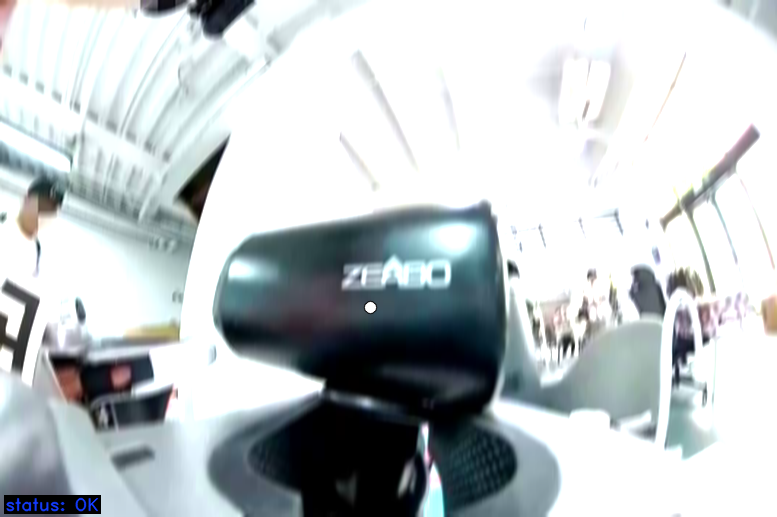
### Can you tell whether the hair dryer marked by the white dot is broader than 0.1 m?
no

